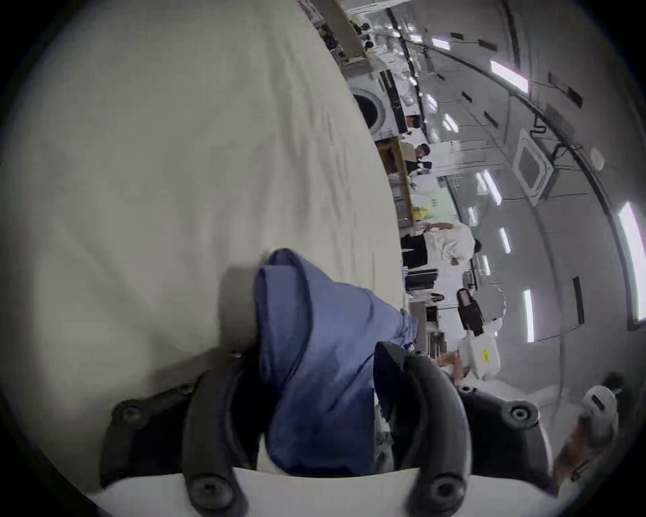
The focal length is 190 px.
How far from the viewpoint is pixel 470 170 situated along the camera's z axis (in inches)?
209.93

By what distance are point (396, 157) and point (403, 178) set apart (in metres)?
0.27

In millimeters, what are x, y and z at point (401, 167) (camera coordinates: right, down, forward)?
(743, -867, 1595)

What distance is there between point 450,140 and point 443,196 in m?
3.26

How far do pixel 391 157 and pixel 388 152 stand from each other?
64 mm

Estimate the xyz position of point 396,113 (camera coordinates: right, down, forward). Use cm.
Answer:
(54.6, -109.2, 109.8)

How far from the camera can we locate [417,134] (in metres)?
6.33

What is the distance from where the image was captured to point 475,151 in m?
4.65

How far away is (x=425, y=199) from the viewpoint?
195.91 inches

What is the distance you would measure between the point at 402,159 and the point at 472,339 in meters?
1.66

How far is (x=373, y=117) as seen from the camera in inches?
46.81

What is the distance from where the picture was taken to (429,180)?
597.2cm

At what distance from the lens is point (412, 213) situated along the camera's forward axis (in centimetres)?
222.9

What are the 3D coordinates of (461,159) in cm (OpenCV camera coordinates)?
(495.7, -358.1, 508.1)

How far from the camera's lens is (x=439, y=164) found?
18.098ft

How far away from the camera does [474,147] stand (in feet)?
15.08

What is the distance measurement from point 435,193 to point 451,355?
5.99 m
